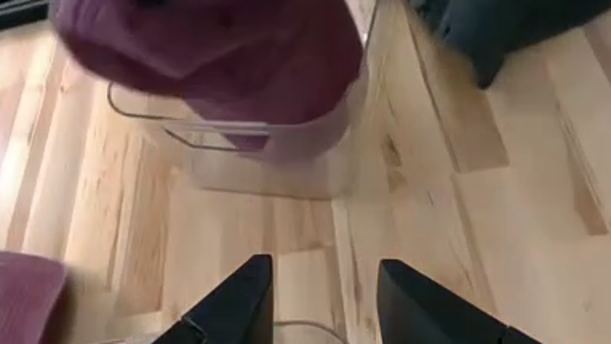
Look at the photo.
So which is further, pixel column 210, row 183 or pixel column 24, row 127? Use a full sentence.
Between pixel column 210, row 183 and pixel column 24, row 127, the greater distance from the camera belongs to pixel column 24, row 127.
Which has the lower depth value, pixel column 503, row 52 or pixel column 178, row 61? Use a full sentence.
In this photo, of pixel column 503, row 52 and pixel column 178, row 61, the one closer to the camera is pixel column 178, row 61.
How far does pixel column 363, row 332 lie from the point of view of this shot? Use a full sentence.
The image puts pixel column 363, row 332 at a depth of 13.3 inches.
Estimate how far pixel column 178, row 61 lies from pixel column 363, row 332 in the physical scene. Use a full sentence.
Between pixel column 363, row 332 and pixel column 178, row 61, the distance is 8.0 inches.
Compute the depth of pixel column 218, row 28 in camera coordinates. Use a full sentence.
From the lens, pixel column 218, row 28 is about 10.5 inches away.
